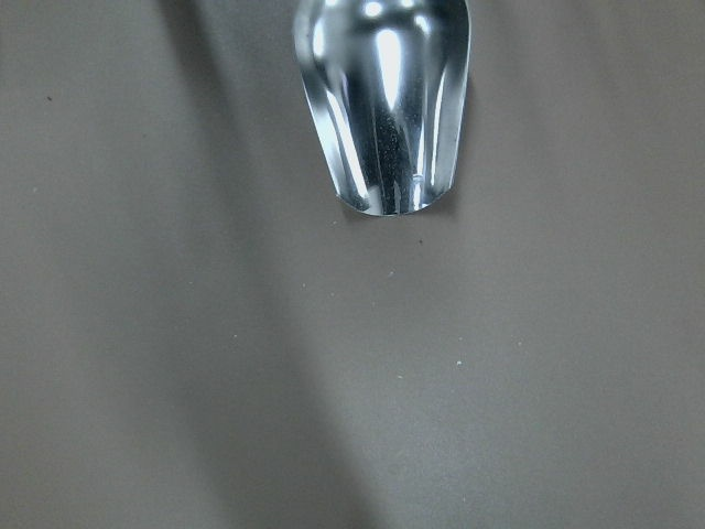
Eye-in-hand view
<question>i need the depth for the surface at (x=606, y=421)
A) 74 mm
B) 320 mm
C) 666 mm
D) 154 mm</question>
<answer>B</answer>
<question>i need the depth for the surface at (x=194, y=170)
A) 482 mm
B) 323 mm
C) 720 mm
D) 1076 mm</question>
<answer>B</answer>
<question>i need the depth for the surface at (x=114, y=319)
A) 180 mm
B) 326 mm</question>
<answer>B</answer>
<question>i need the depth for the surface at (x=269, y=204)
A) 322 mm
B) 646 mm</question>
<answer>A</answer>
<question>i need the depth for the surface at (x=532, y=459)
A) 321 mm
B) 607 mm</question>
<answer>A</answer>
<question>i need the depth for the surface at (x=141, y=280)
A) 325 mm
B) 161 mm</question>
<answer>A</answer>
